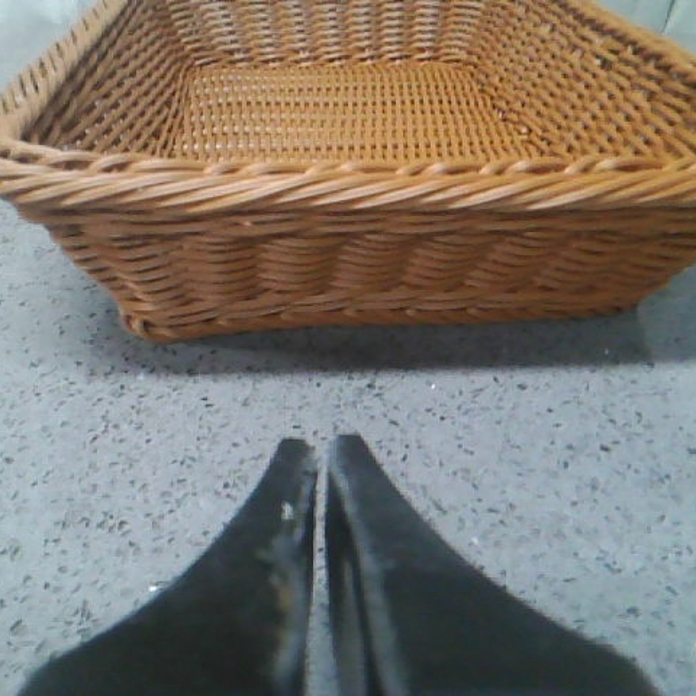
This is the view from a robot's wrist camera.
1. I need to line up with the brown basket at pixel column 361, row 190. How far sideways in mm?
right by 12 millimeters
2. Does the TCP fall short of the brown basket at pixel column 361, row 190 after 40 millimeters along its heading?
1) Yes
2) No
1) Yes
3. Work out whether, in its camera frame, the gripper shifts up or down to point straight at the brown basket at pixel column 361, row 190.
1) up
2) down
1) up
